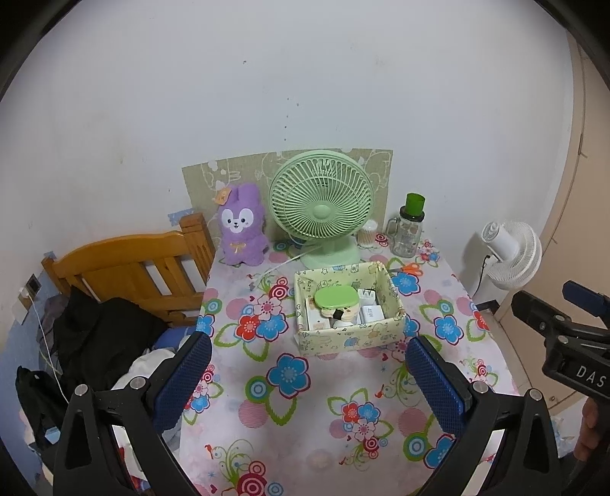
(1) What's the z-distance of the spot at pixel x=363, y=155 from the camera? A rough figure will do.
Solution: approximately 586mm
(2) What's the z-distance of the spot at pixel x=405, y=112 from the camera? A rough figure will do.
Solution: approximately 499mm
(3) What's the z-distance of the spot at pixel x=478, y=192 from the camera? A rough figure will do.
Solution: approximately 683mm
